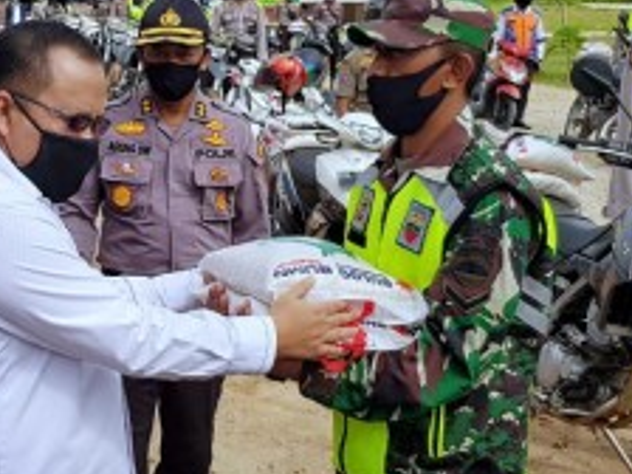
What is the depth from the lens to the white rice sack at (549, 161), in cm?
464.8
